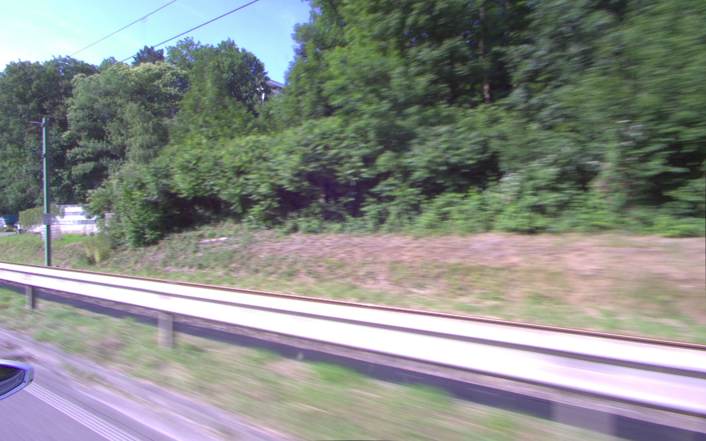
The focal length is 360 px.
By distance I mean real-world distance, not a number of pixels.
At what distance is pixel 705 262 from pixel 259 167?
15172 millimetres

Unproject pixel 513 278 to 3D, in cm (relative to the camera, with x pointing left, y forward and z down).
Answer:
(-450, 1018, 138)

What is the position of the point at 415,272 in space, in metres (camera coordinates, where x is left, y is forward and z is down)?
(-2.01, 11.63, 1.41)

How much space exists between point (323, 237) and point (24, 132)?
75.9m

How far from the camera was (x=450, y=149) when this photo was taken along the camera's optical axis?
44.0 ft

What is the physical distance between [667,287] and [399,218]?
8.70 metres

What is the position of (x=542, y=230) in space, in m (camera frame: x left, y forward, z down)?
(-6.16, 11.73, 0.09)

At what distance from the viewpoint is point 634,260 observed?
9.33m

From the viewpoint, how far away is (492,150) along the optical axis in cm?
1410

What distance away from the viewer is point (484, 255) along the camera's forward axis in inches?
446

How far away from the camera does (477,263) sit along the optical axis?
1097 cm

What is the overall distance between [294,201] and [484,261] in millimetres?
11993

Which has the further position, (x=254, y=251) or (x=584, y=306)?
(x=254, y=251)

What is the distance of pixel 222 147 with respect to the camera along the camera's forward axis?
18733 mm

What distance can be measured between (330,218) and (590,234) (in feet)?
33.8

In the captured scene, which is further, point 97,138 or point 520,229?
point 97,138

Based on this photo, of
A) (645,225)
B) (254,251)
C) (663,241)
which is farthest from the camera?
(254,251)

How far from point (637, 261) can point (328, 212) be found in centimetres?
1161

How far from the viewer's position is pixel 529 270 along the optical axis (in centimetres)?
1014

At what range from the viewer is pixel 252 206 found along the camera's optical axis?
18.4 m

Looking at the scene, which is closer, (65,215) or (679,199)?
(679,199)

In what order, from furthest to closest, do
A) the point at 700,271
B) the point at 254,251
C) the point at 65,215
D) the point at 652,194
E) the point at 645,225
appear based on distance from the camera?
the point at 65,215
the point at 254,251
the point at 652,194
the point at 645,225
the point at 700,271

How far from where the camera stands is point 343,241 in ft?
47.5
